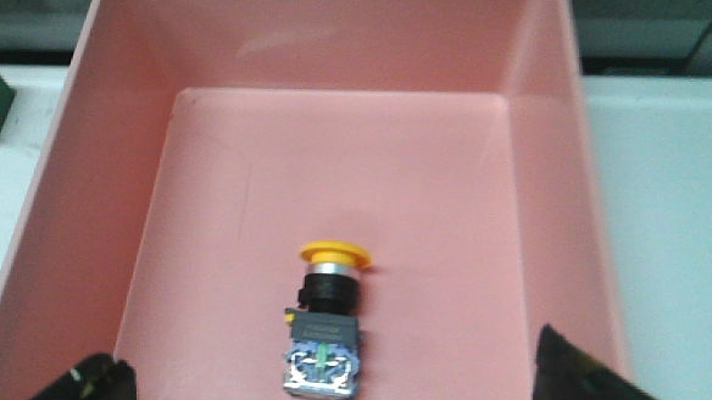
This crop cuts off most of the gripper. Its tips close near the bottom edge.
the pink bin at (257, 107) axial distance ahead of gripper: 11.7 in
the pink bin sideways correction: left: 1.8 in
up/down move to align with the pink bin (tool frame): up: 0.3 in
